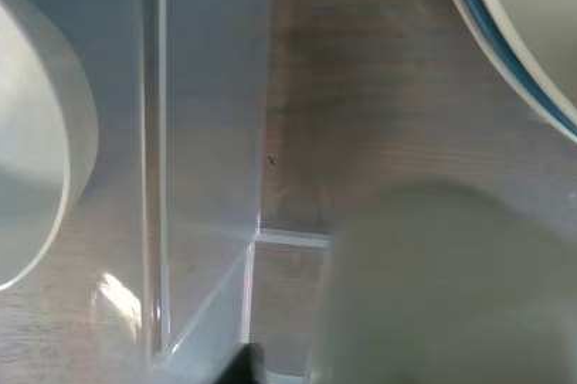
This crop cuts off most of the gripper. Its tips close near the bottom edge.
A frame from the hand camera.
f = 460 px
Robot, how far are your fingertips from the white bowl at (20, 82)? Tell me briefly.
15.5 centimeters, roughly.

